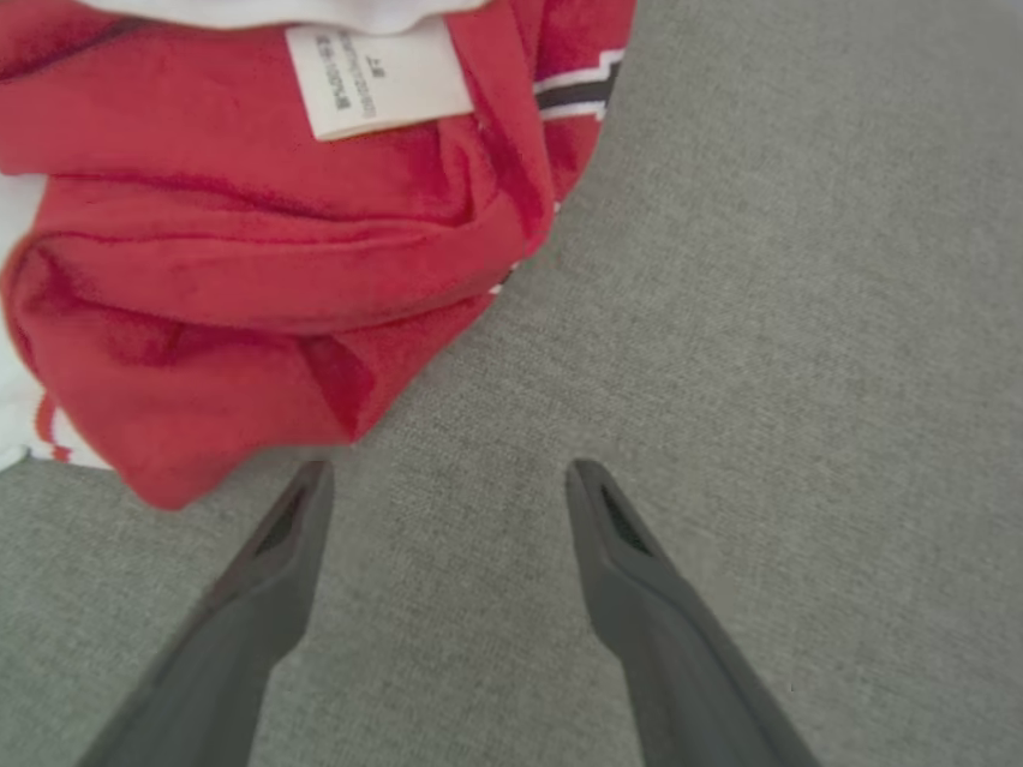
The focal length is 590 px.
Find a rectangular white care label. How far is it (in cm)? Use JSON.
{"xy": [383, 82], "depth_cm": 11.1}
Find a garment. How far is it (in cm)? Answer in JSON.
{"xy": [256, 265], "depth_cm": 9.9}
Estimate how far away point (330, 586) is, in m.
0.117
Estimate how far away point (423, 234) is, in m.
0.101
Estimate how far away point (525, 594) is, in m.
0.120
